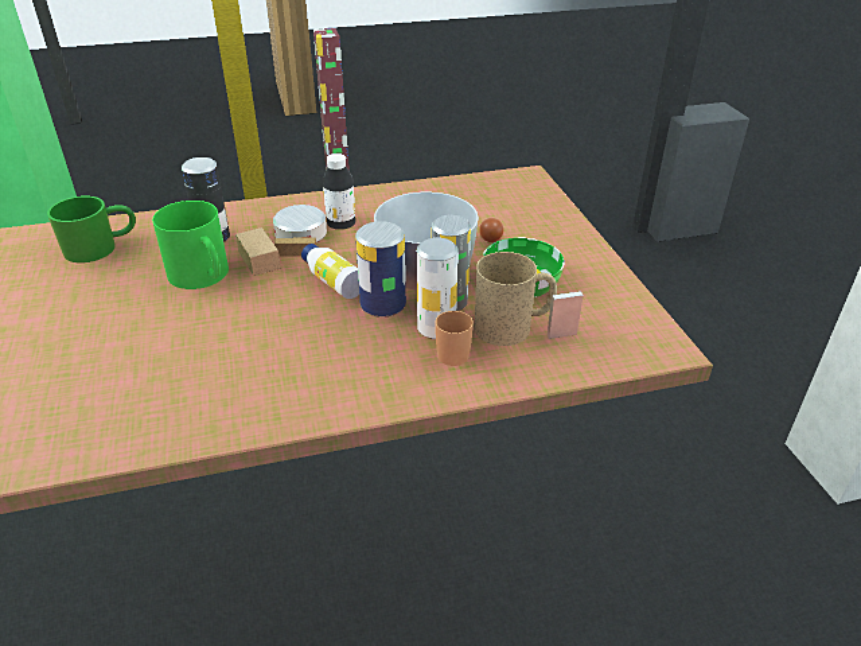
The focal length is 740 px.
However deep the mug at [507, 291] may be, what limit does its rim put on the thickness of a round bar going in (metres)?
0.08
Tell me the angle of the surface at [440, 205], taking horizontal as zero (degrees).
85
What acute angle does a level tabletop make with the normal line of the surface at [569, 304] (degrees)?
0
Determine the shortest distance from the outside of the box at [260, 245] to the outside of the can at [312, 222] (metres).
0.02
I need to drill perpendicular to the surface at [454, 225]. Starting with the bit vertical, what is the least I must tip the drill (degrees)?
2
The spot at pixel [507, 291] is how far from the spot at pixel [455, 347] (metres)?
0.10
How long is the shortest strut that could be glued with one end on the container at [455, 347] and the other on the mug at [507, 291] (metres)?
0.03
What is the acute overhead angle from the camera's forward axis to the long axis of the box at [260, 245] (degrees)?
29
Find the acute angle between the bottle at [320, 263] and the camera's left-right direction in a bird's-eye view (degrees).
49
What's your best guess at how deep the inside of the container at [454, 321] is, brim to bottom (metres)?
0.05
